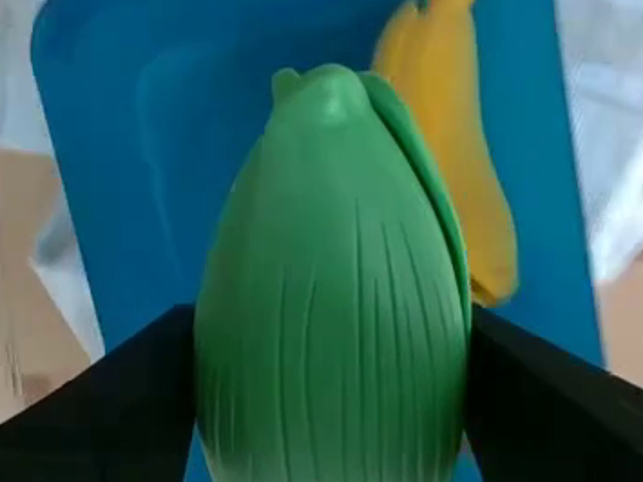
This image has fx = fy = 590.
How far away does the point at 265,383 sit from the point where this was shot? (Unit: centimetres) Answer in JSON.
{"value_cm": 7.9}

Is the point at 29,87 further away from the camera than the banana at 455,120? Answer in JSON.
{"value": true}

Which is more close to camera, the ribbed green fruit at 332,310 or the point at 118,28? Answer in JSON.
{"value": "ribbed green fruit at 332,310"}

